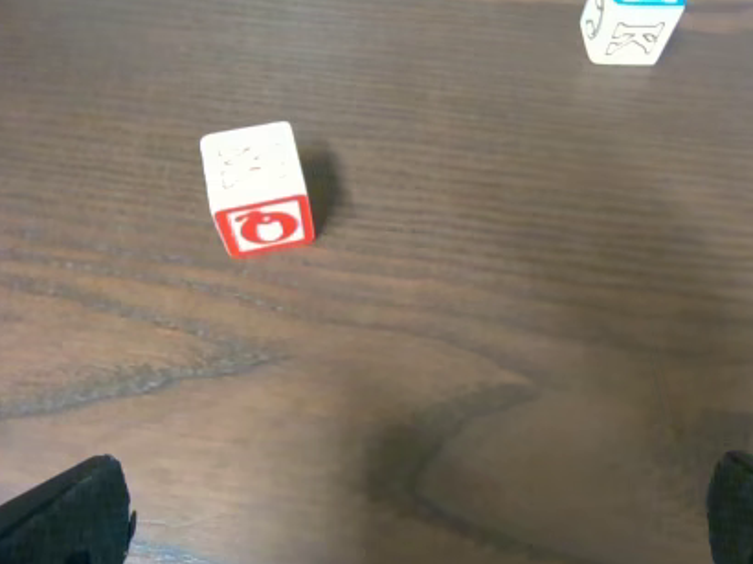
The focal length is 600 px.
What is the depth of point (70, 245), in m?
0.20
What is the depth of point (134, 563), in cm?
16.1
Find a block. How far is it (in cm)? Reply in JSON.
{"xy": [632, 10], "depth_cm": 23.2}
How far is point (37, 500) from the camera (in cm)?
7.9
